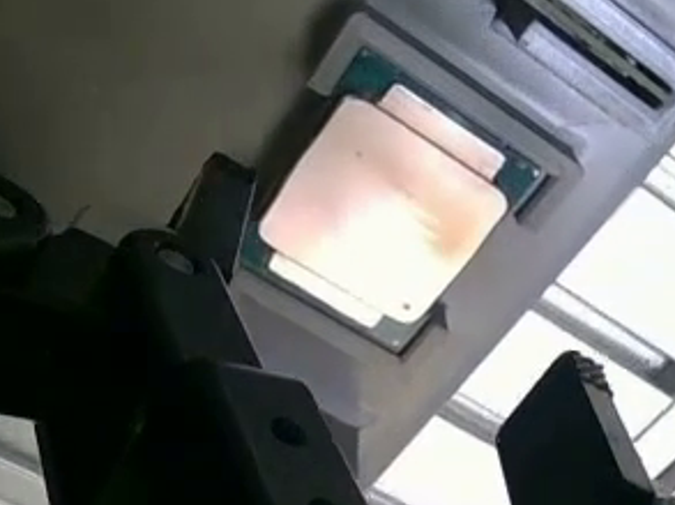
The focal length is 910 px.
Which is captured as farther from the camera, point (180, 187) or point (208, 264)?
point (180, 187)

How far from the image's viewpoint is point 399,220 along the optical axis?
191mm

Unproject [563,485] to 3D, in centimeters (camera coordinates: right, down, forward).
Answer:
(3.4, 3.5, 13.5)

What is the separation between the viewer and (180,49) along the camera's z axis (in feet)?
0.626

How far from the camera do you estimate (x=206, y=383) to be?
87 millimetres

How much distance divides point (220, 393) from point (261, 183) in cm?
12.0

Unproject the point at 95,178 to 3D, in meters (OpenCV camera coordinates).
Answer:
(-0.053, -0.016, 0.204)

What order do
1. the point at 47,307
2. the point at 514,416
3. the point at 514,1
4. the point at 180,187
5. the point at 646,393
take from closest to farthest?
the point at 47,307 < the point at 514,416 < the point at 514,1 < the point at 180,187 < the point at 646,393

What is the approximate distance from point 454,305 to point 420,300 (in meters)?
0.017

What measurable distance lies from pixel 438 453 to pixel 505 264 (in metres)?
0.065

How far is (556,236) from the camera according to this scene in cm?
20.7

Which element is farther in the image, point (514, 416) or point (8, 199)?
point (514, 416)

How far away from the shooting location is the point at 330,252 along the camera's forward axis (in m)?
0.195

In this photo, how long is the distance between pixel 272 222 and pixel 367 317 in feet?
0.103

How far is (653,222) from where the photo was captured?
0.704 ft

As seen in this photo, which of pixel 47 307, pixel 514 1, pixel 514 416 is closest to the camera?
pixel 47 307

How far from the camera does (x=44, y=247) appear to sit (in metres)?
0.109

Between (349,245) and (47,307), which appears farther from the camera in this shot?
(349,245)

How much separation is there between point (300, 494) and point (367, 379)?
0.491 ft

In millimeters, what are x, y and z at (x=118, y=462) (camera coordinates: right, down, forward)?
(-23, 22, 95)

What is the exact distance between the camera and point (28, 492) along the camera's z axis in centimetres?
25.3

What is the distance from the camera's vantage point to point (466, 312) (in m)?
0.216

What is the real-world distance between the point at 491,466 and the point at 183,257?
15.9cm
